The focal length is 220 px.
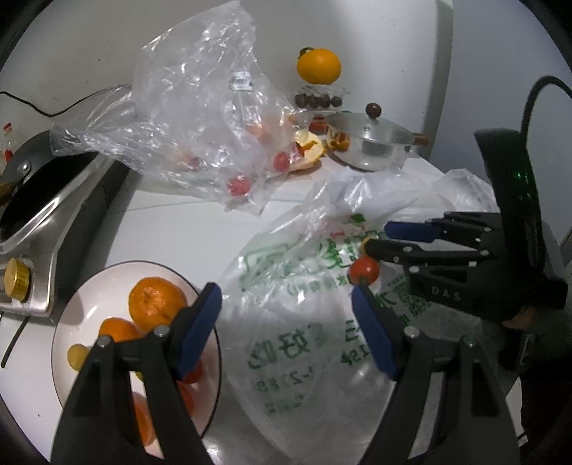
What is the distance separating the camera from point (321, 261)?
0.207 meters

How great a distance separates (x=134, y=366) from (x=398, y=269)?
0.744 feet

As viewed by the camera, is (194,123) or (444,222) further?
(194,123)

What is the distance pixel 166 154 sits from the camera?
0.834 ft

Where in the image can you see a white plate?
(93, 286)

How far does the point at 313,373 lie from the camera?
5.28 inches

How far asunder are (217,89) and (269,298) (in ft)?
0.786

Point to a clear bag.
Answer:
(200, 118)

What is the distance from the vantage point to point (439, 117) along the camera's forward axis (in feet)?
2.193

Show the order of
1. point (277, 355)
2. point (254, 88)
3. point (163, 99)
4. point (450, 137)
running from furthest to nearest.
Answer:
point (450, 137)
point (254, 88)
point (163, 99)
point (277, 355)

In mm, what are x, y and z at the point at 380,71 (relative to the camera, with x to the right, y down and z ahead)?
(299, -495, 494)

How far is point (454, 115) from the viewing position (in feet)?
1.266

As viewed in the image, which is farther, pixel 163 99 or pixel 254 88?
pixel 254 88

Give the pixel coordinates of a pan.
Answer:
(39,200)

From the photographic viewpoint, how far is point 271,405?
0.116 m

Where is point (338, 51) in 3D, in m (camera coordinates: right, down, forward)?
(0.148, -0.487, 0.431)

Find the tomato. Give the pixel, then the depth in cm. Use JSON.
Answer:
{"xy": [364, 271], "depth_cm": 17.6}

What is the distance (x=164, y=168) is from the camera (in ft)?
0.861

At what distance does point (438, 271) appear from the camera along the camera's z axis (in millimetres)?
109

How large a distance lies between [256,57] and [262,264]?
49.8 centimetres

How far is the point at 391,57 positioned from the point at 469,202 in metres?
0.599
